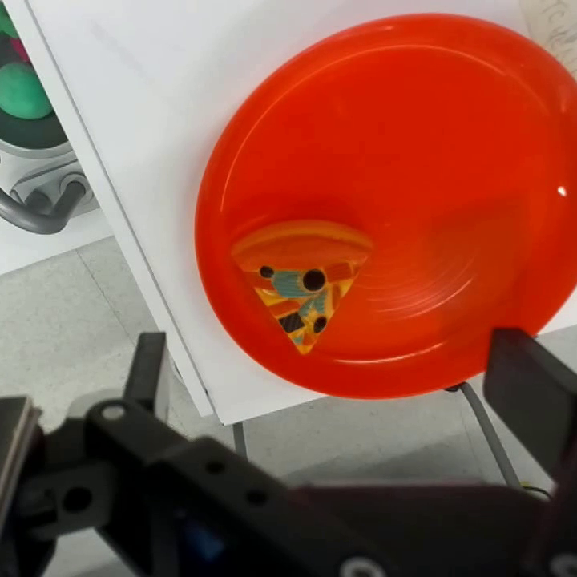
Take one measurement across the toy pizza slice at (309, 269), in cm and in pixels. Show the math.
Real size ≈ 5.7 cm
Opposite edges: (264, 304), (360, 232)
Apparent size = √((360 − 264)² + (304 − 232)²) = 120 px
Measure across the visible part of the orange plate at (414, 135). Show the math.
Real size ≈ 18.2 cm
Opposite edges: (224, 327), (576, 83)
Apparent size = √((576 − 224)² + (327 − 83)²) = 428 px
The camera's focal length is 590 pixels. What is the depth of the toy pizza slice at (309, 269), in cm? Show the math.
Depth = focal length × real size / apparent size = 590 × 5.7 / 120 = 28.0 cm
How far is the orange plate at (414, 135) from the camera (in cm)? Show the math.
Depth = focal length × real size / apparent size = 590 × 18.2 / 428 = 25.1 cm
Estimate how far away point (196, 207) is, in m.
0.265
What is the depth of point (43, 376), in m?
1.361
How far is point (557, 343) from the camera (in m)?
1.235
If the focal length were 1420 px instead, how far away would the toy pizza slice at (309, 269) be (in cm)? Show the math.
Depth = focal length × real size / apparent size = 1420 × 5.7 / 120 = 67.5 cm
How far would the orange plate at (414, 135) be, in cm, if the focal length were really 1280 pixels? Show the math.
Depth = focal length × real size / apparent size = 1280 × 18.2 / 428 = 54.4 cm
